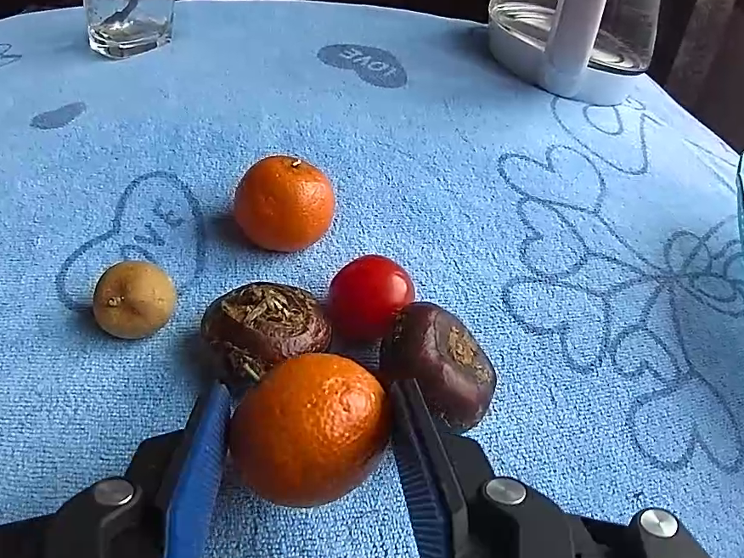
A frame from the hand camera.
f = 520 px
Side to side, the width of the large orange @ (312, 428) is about 3.7 centimeters.
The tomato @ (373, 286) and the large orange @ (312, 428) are 7.4 centimeters apart.
